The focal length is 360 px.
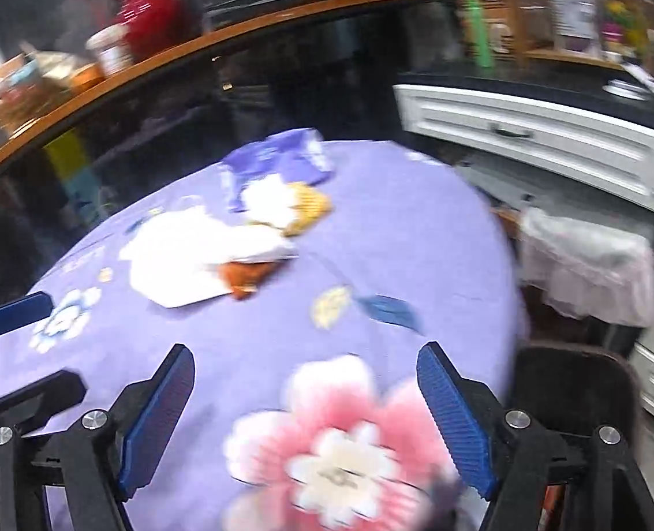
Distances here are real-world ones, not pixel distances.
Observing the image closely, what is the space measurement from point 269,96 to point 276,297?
1787 mm

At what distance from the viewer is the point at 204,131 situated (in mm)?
1874

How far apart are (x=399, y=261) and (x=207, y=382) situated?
0.638 feet

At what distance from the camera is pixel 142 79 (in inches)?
25.03

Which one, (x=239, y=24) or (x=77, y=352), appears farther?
(x=239, y=24)

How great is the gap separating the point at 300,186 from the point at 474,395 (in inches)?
15.44

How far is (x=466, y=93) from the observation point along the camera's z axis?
28.29 inches

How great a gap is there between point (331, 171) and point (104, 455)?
0.489 meters

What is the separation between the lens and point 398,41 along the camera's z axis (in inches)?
50.08

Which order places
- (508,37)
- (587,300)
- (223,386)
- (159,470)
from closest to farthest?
(159,470) → (223,386) → (587,300) → (508,37)

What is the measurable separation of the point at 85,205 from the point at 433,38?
150.0 cm

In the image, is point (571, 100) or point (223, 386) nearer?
point (223, 386)

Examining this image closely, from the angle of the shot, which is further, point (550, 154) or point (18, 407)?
point (550, 154)

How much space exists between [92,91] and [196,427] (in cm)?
72.5

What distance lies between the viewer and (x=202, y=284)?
34.2cm

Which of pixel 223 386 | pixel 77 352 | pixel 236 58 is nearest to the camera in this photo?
pixel 223 386

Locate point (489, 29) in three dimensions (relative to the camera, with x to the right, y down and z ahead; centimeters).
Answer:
(47.7, -66.4, 77.3)

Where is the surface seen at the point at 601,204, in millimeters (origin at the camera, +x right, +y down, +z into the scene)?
(640, -133, 632)

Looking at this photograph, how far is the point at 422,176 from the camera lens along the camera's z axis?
0.424 metres

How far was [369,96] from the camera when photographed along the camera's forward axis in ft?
5.177

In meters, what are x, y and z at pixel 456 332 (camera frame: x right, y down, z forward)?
(0.093, 0.048, 0.238)

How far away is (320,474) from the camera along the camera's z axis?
0.183m

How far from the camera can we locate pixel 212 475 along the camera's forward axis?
19.4 cm
